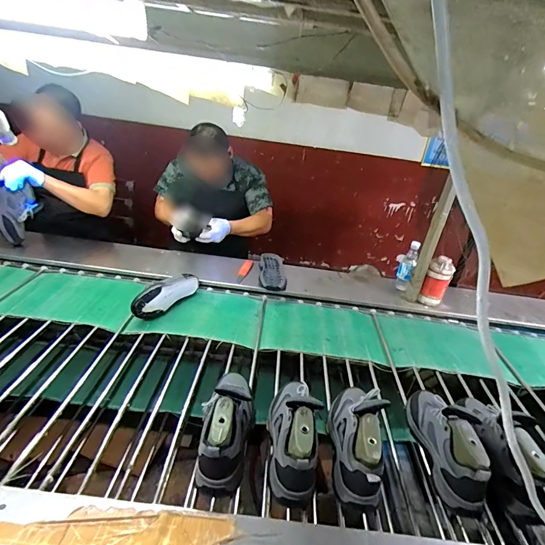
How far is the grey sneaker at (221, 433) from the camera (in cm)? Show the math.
Opposite edges: (233, 372), (218, 495)
True size across the line of sight ≈ 26.8 cm
Apparent size = sqrt((233 - 218)^2 + (495 - 372)^2) = 124 px
Focal length ≈ 360 px
Depth = focal length * true size / apparent size = 360 * 26.8 / 124 = 77.8 cm
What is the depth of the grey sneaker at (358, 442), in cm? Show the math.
Opposite edges: (361, 389), (349, 506)
True size across the line of sight ≈ 25.7 cm
Apparent size = sqrt((361 - 349)^2 + (506 - 389)^2) = 118 px
Depth = focal length * true size / apparent size = 360 * 25.7 / 118 = 78.4 cm
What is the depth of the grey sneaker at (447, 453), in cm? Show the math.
Opposite edges: (426, 390), (480, 513)
True size across the line of sight ≈ 29.0 cm
Apparent size = sqrt((480 - 426)^2 + (513 - 390)^2) = 134 px
Depth = focal length * true size / apparent size = 360 * 29.0 / 134 = 77.9 cm
